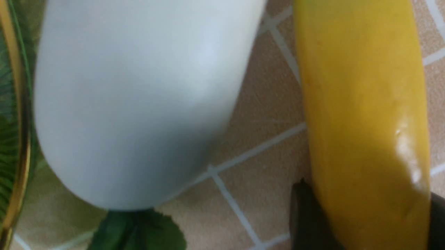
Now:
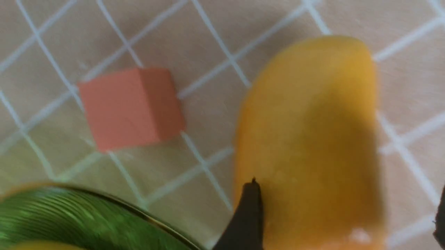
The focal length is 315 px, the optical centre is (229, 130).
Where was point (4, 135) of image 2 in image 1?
out of view
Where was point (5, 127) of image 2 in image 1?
out of view
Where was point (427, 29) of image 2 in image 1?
out of view
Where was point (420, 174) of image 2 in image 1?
out of view
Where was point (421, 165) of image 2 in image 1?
out of view
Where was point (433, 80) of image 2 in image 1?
out of view
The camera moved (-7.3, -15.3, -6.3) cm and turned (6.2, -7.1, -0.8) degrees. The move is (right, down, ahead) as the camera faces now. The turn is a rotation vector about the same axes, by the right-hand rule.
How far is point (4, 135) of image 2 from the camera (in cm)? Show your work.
Same point in image 1: out of view, so can't triangulate
Estimated depth ≈ 23.3 cm
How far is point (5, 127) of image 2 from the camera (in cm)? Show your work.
Same point in image 1: out of view, so can't triangulate
Estimated depth ≈ 23.2 cm
